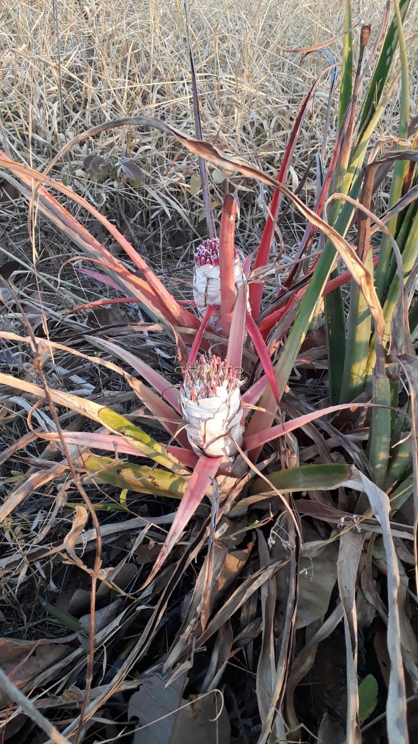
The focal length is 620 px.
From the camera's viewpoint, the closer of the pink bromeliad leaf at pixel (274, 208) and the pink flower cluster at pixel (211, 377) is the pink flower cluster.
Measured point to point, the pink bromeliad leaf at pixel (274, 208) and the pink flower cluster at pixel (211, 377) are 29 centimeters apart.
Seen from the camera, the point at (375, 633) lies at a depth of 79 centimeters.
